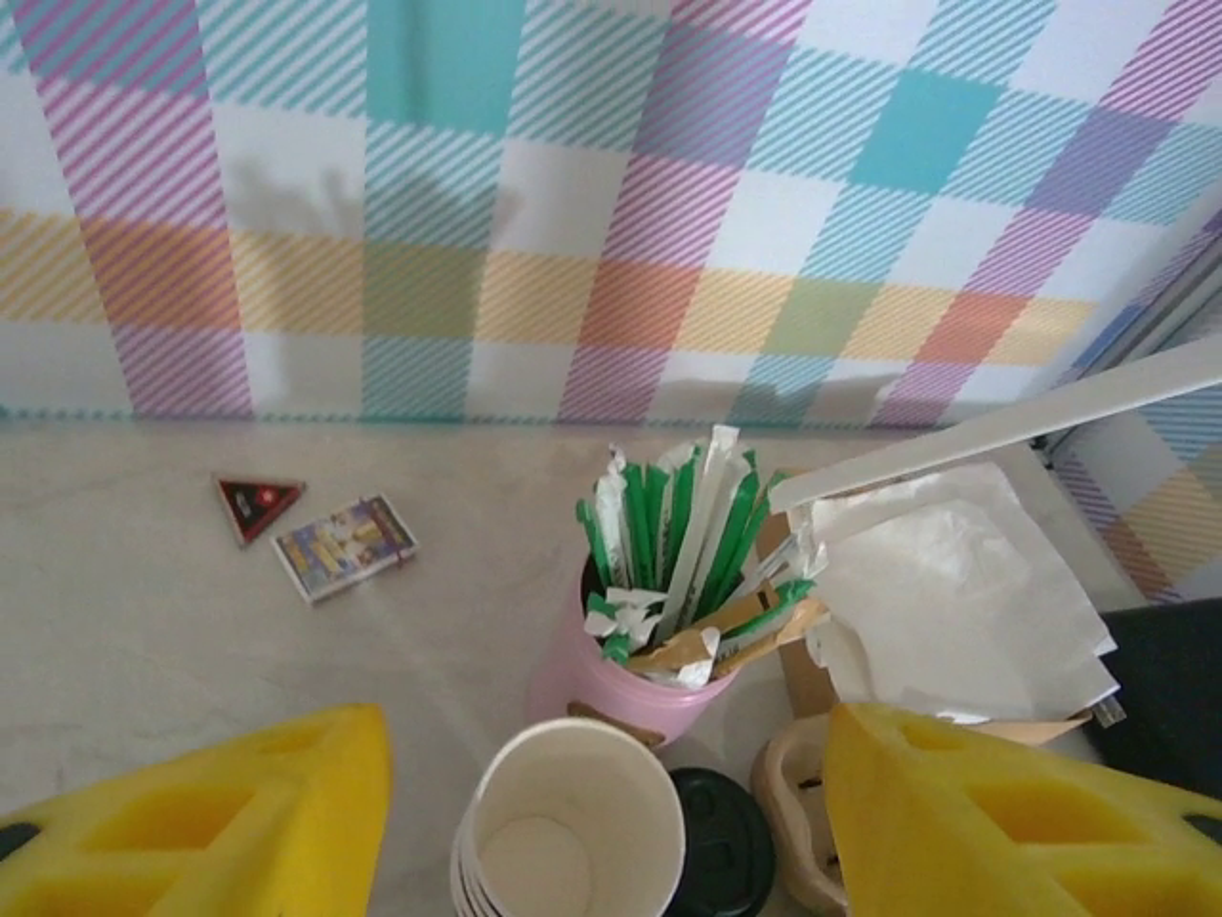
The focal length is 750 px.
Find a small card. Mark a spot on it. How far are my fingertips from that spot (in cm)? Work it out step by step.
Where the fingertips would meet: at (606, 745), depth ≈ 9.3 cm
Small card: at (363, 539), depth ≈ 54.0 cm
Forward = object depth - fingertip depth = 54.0 - 9.3 = 44.7 cm
Right of the fingertips ≈ -17.1 cm
Down from the fingertips ≈ 2.1 cm
Total distance = √(forward² + right² + down²) = √(44.7² + (-17.1)² + 2.1²) = 47.9 cm
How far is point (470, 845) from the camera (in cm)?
28.2
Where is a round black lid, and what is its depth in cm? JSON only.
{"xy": [732, 858], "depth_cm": 41.1}
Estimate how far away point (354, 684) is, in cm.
48.8
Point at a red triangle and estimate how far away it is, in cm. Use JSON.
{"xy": [252, 501], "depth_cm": 55.0}
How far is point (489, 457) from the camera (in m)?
0.641
